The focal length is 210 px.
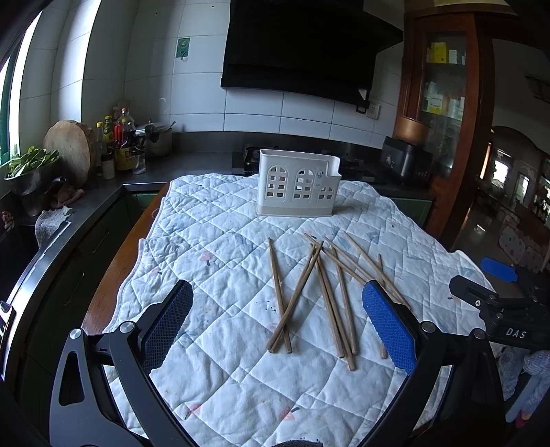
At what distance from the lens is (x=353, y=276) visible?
0.339 m

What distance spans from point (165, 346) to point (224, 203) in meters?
0.484

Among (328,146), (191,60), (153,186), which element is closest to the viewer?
(153,186)

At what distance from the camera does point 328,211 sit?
52.5 cm

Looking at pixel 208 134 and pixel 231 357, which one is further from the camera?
pixel 208 134

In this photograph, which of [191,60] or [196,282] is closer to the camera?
[196,282]

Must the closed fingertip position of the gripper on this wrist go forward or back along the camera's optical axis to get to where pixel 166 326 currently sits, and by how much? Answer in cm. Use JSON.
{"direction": "back", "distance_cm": 5.6}

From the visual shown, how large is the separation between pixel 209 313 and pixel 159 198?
43.3 cm

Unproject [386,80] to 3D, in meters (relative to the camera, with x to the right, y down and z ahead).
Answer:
(0.761, -0.990, 1.094)

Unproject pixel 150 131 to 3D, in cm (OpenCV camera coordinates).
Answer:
(-55.8, -40.1, 74.8)

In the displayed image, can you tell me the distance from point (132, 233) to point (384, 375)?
0.521m

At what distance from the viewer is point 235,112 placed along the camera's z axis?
1.088 m

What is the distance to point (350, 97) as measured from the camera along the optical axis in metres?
1.080

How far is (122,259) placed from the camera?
315mm

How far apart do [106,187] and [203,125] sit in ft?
2.221

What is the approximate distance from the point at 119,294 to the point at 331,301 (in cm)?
31.8

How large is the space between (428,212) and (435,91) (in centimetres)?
82.4

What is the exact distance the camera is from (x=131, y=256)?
0.328 m

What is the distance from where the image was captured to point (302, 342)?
229 mm

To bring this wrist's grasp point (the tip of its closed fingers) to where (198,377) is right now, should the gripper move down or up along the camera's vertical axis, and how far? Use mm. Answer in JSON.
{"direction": "down", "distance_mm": 132}

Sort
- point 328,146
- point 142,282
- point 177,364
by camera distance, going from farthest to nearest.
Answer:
point 328,146, point 142,282, point 177,364

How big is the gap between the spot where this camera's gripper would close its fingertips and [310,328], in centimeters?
16.2

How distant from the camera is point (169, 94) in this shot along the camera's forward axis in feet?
3.068

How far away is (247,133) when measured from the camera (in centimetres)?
114.3

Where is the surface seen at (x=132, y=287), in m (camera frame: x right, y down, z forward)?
(-0.219, 0.098, 0.254)

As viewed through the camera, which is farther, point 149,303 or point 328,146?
point 328,146

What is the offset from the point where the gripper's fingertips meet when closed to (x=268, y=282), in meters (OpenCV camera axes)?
(-0.013, 0.057, 0.184)
